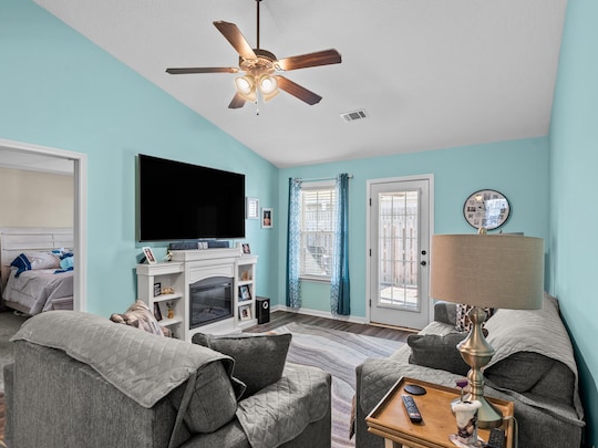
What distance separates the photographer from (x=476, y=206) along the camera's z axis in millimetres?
4350

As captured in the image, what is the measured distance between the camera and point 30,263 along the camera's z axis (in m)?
5.72

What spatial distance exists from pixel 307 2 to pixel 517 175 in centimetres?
306

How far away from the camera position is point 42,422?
1572 mm

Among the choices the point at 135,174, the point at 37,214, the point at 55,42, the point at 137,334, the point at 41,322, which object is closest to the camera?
the point at 137,334

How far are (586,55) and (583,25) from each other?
0.70 feet

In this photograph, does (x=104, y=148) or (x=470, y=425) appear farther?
(x=104, y=148)

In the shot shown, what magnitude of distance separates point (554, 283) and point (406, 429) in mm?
2761

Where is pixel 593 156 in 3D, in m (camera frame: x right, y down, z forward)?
(1.15, -0.26, 1.41)

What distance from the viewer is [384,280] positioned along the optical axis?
199 inches

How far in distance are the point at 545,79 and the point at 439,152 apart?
1.55 meters

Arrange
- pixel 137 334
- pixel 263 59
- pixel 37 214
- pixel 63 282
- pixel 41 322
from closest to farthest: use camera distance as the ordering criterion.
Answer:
pixel 137 334 → pixel 41 322 → pixel 263 59 → pixel 63 282 → pixel 37 214

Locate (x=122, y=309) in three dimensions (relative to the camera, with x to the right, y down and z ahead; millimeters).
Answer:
(-1867, 901, 3742)

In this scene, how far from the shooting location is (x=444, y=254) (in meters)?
1.33

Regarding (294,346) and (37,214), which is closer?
(294,346)

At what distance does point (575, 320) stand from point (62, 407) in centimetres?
240

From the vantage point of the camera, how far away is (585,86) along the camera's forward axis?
159cm

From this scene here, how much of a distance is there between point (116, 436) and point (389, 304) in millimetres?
4236

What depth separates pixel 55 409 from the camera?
4.89 feet

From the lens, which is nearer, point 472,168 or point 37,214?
point 472,168

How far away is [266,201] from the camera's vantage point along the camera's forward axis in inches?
226

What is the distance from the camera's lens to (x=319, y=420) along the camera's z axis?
1.69 m

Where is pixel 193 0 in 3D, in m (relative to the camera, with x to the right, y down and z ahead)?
(-0.83, -1.75, 2.80)
